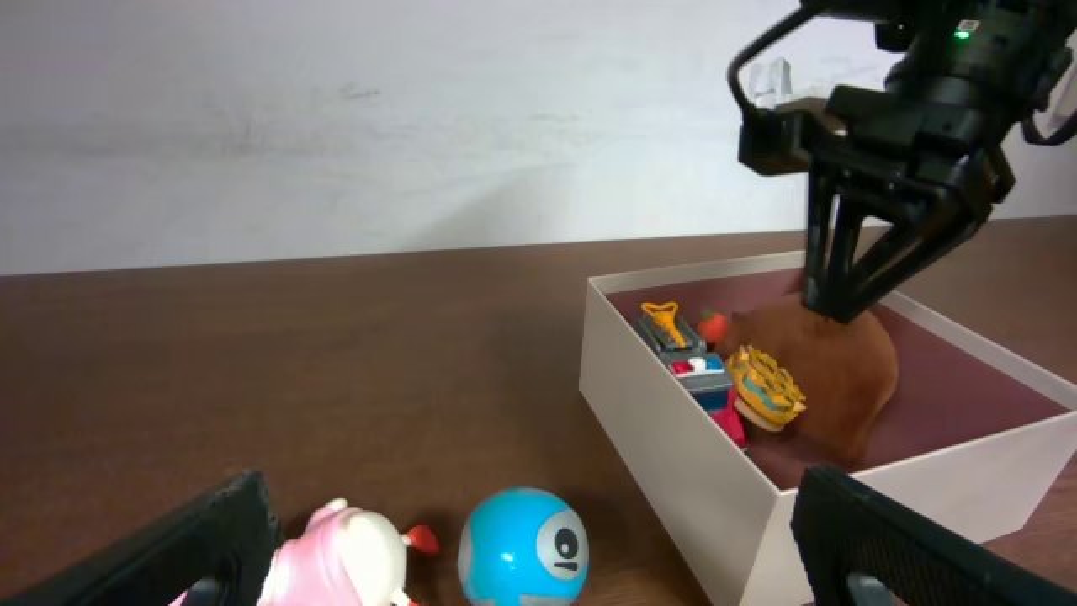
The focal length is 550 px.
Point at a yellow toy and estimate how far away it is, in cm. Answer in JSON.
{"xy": [768, 403], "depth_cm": 31.6}
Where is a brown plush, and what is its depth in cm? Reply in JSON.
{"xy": [838, 359], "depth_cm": 32.8}
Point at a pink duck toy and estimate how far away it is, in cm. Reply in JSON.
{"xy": [339, 566], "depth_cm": 22.7}
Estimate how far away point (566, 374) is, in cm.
42.3
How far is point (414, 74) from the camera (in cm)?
53.3
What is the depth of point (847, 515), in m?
0.081
